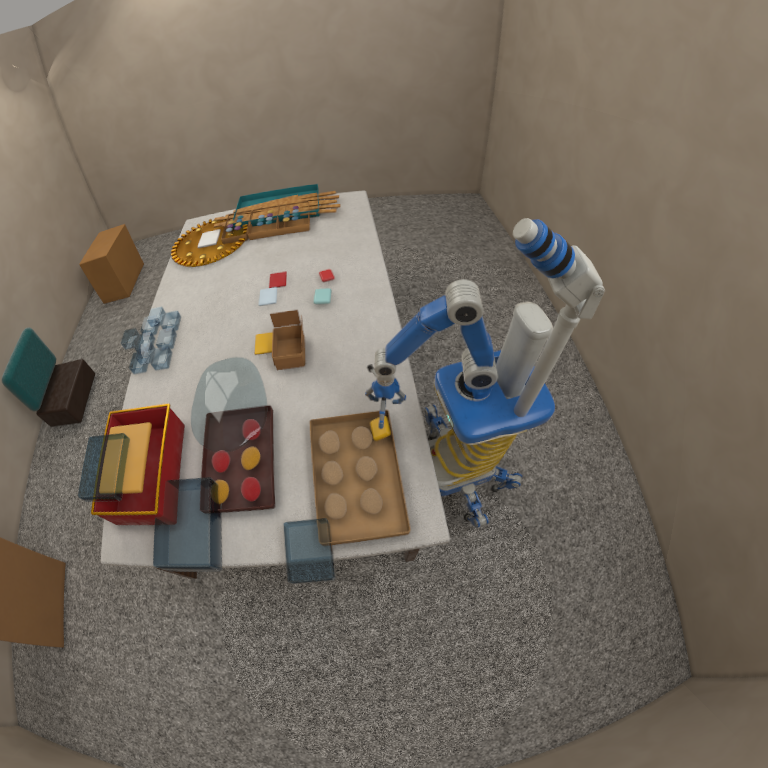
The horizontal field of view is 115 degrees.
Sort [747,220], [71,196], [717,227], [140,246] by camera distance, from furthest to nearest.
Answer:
[140,246], [71,196], [717,227], [747,220]

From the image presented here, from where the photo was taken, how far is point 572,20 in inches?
61.78

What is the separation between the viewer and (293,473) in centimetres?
142.8

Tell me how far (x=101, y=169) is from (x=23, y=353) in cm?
232.1

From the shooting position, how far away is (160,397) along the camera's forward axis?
1.626 m

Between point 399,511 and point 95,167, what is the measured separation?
4496mm

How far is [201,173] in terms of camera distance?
332.6 cm

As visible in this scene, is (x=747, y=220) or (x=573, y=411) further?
(x=573, y=411)

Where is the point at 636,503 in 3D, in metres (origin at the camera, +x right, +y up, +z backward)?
(1.627, -0.770, -2.019)

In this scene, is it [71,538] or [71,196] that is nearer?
[71,538]

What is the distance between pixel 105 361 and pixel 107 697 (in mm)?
2611

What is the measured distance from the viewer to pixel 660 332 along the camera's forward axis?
70.46 inches

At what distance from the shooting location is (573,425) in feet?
7.731

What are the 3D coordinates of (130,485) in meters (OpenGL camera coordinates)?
(-0.952, -0.381, -1.189)

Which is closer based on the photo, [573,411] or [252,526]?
[252,526]

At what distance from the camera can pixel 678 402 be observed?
5.581ft

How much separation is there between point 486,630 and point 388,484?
1087 mm

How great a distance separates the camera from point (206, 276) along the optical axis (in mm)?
2120

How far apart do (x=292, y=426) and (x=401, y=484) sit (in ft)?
1.692

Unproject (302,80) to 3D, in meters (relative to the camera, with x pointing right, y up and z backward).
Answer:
(-0.763, 2.842, -2.751)

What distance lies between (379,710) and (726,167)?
3.088 meters

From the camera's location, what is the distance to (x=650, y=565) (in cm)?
178.1

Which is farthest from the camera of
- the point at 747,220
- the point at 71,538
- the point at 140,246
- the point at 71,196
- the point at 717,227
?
the point at 140,246
